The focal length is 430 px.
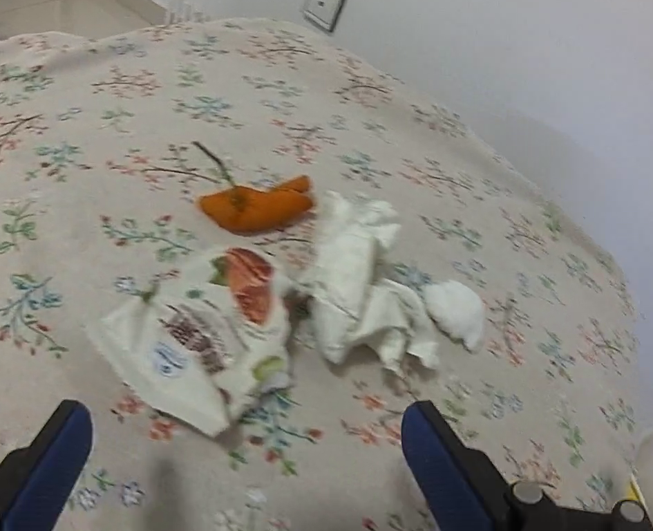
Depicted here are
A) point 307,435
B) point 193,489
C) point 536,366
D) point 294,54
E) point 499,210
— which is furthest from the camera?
point 294,54

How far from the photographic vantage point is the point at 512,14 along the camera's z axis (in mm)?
488

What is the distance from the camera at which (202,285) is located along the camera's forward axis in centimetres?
19.2

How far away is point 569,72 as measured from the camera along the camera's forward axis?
0.469 metres

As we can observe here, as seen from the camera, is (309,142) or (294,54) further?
(294,54)

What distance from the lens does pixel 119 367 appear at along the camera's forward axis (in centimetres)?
15.8

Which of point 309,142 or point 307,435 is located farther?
point 309,142

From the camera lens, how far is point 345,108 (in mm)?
370

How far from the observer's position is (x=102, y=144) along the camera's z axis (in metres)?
0.241

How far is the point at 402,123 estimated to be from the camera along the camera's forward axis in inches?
14.76

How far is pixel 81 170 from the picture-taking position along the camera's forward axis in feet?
0.722

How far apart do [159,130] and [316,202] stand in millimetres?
120

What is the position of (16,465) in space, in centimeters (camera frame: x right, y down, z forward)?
(-6.4, 4.2, 6.4)

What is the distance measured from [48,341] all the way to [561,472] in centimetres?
29.1

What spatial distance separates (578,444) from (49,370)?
0.307 m

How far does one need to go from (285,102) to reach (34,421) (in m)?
0.302

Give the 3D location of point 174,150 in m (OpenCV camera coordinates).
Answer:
(-0.098, -0.078, 0.261)

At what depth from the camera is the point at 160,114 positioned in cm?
28.1

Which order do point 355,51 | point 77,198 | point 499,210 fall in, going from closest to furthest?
point 77,198 → point 499,210 → point 355,51

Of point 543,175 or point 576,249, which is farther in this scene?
point 543,175

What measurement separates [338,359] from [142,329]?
89 millimetres

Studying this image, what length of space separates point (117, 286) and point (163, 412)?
0.067 meters

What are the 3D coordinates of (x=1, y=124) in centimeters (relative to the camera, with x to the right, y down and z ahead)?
(-21.5, -10.3, 21.6)
